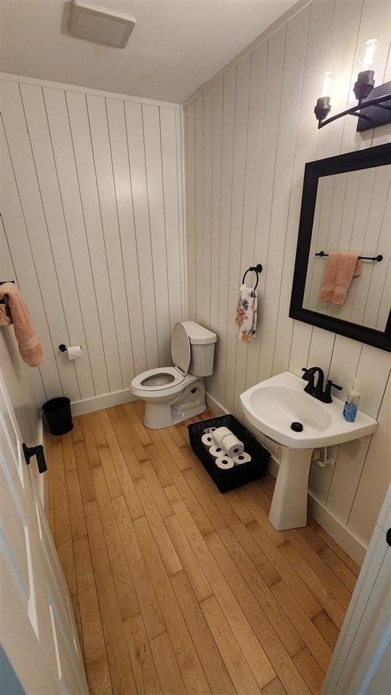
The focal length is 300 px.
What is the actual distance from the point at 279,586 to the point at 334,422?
83 cm

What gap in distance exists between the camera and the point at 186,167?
94.9 inches

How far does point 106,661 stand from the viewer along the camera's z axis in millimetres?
1193

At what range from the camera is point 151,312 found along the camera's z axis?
2719 mm

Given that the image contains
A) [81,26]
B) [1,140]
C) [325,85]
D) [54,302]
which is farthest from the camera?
[54,302]

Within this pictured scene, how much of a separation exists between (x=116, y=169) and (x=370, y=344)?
6.79ft

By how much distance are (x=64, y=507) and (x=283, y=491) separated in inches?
51.3

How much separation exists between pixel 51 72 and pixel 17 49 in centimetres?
24

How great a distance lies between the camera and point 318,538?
1.65m

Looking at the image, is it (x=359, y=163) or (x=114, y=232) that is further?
(x=114, y=232)

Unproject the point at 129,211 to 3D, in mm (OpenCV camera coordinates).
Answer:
(-513, -1052, 2359)

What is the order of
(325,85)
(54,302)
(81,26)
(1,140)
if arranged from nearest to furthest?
(325,85), (81,26), (1,140), (54,302)

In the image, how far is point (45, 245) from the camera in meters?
2.17

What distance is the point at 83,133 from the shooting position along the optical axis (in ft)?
6.74

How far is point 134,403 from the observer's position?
287 cm

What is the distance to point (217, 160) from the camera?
6.56ft

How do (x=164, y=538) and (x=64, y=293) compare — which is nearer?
(x=164, y=538)

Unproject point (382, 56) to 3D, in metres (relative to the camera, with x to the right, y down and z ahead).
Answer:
(0.65, -1.01, 1.05)

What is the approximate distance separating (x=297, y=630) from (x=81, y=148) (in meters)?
2.93

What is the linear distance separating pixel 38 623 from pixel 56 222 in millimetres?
2227

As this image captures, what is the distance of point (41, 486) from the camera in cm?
177

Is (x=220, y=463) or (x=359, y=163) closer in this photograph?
(x=359, y=163)

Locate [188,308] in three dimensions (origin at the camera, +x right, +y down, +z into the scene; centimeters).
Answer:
(-6, -36, 285)
